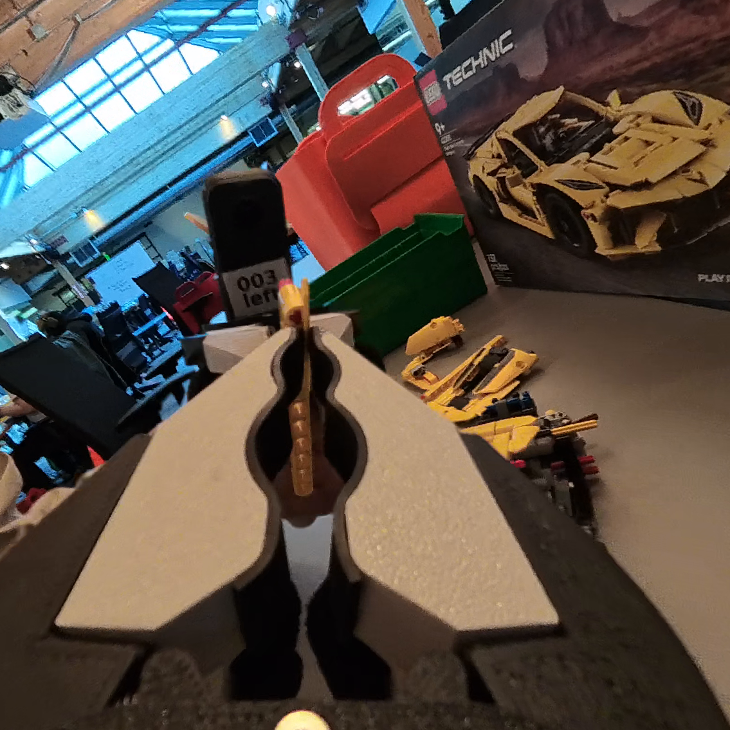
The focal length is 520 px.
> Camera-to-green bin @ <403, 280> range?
64.8 cm
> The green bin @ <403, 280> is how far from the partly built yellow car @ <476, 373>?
19.8 cm
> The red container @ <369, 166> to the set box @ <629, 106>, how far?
47.9 cm
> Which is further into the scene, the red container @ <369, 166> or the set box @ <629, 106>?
The red container
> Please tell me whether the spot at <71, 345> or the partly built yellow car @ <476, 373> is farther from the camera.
The spot at <71, 345>
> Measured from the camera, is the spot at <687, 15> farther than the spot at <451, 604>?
Yes
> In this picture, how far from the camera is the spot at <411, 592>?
6.7 cm
